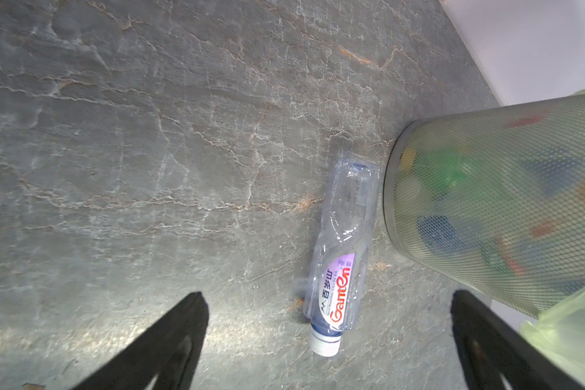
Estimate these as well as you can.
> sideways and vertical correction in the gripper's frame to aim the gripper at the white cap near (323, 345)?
Move 0.1 cm right and 16.2 cm down.
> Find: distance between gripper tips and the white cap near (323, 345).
The white cap near (323, 345) is 18.1 cm away.
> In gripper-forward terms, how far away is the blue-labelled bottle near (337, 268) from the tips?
It's 10.7 cm.
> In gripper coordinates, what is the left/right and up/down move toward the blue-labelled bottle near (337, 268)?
It's 1.5 cm right and 9.7 cm down.
